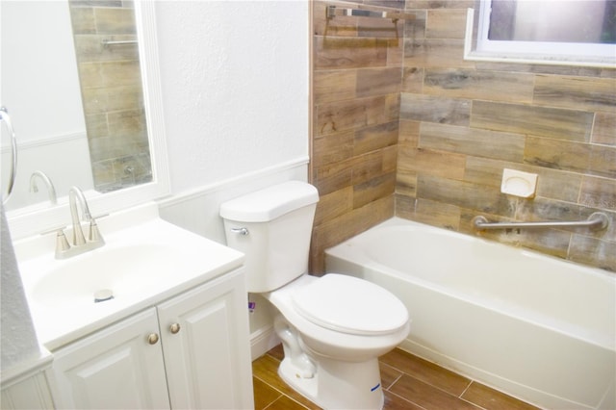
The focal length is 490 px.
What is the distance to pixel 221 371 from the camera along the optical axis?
1549 millimetres

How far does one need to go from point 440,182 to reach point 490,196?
0.29 meters

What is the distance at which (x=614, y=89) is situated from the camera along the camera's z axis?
213 centimetres

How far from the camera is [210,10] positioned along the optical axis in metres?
1.75

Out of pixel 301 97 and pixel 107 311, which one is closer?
pixel 107 311

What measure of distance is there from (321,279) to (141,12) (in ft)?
4.00

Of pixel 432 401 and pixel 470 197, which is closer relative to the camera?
pixel 432 401

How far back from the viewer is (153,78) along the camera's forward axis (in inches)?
64.2

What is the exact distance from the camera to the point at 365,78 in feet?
8.09

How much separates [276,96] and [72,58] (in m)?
0.83

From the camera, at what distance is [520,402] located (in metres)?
2.06

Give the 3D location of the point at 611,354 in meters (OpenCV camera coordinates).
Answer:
(1.10, 0.54, 1.80)

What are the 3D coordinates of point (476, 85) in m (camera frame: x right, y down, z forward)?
(0.85, -0.60, 2.49)

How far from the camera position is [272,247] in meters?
1.97

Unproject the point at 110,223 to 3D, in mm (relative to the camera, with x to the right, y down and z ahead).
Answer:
(-651, 62, 1627)

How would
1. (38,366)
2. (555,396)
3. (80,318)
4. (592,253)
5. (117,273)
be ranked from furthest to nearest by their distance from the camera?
(592,253), (555,396), (117,273), (80,318), (38,366)

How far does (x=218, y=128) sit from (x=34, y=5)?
0.71 metres

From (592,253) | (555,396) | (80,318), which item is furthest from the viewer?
(592,253)

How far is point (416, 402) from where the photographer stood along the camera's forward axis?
6.79ft

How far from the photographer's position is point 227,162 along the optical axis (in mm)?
1962

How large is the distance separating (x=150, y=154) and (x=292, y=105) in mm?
713

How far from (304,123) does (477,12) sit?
3.39ft

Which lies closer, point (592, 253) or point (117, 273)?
point (117, 273)
